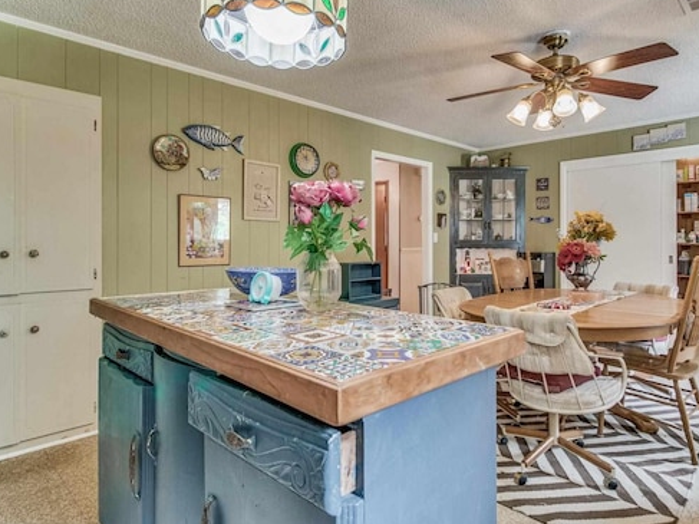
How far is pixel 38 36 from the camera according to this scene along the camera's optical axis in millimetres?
2675

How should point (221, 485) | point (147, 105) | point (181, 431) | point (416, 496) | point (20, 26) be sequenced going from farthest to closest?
point (147, 105)
point (20, 26)
point (181, 431)
point (221, 485)
point (416, 496)

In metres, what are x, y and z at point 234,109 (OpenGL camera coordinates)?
(-0.91, 1.21, -3.55)

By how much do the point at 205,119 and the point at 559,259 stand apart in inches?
111

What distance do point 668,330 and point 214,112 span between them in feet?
10.8

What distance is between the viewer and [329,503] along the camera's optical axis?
27.4 inches

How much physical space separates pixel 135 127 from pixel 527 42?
2666 millimetres

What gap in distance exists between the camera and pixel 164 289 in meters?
3.21

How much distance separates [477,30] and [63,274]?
2.91 metres

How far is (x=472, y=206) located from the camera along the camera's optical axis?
18.4ft

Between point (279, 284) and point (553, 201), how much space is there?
15.7 feet

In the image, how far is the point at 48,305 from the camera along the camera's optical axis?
268cm

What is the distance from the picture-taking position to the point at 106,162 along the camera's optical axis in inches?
115

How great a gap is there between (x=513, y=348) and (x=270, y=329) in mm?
595

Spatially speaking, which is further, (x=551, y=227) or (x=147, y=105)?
(x=551, y=227)

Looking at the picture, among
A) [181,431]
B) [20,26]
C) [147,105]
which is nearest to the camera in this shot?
[181,431]

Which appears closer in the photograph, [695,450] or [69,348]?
[695,450]

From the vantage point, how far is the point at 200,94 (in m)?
3.35

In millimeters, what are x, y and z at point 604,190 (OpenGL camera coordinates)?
(2991, 839, -4975)

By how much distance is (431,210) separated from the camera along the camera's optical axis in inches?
214

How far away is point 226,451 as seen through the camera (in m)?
0.95

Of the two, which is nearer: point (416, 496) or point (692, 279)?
point (416, 496)

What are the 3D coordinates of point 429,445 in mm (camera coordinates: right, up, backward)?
(158, -359, -849)
